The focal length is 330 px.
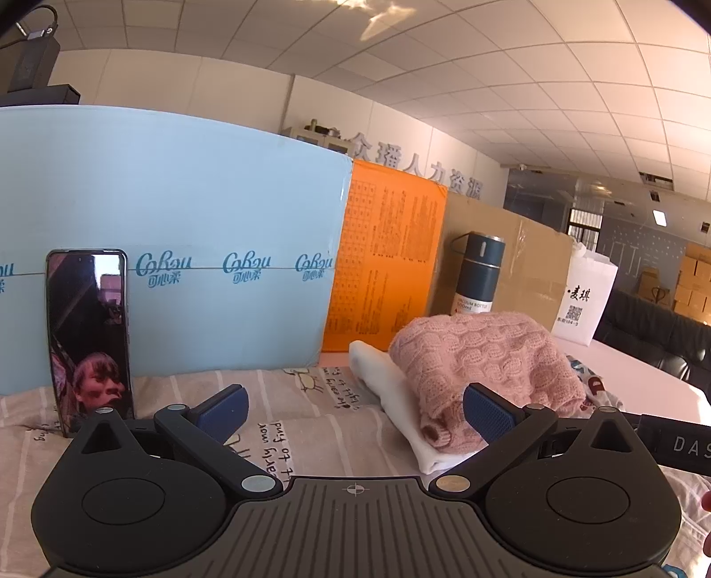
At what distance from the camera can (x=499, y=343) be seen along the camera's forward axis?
32.9 cm

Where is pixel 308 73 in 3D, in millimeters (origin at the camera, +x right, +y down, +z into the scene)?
(-595, -2858, 3318)

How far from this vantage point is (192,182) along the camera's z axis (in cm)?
25.9

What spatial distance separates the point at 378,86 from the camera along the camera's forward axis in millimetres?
3468

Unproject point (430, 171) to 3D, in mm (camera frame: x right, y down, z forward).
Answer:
(1164, -2137, 4898)

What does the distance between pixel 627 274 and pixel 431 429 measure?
7043mm

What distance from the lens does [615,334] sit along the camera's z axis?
1467 millimetres

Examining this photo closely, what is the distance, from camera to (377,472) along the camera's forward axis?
0.821 ft

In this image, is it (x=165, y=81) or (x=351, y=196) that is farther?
(x=165, y=81)

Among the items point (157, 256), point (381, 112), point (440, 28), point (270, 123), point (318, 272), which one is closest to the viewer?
point (157, 256)

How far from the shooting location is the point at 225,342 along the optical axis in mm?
331

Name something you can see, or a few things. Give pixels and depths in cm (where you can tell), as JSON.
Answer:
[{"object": "phone", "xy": [89, 338], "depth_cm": 20.4}, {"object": "folded pink cable-knit sweater", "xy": [485, 365]}, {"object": "light blue box", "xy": [178, 231], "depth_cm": 26.4}, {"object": "folded white garment", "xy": [391, 400], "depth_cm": 31.3}]

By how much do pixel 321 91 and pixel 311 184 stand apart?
4.206m

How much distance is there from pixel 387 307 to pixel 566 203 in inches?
264.68

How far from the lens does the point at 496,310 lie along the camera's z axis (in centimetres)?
64.0

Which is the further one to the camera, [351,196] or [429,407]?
[351,196]

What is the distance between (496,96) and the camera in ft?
9.669

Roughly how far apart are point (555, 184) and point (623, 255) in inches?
78.60
